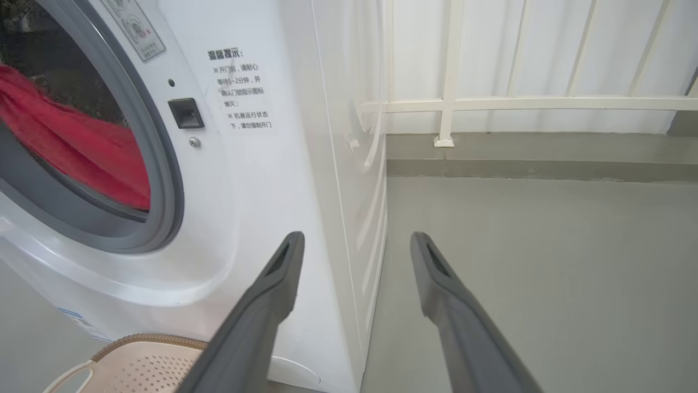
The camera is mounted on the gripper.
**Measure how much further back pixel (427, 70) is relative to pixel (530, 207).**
7.3in

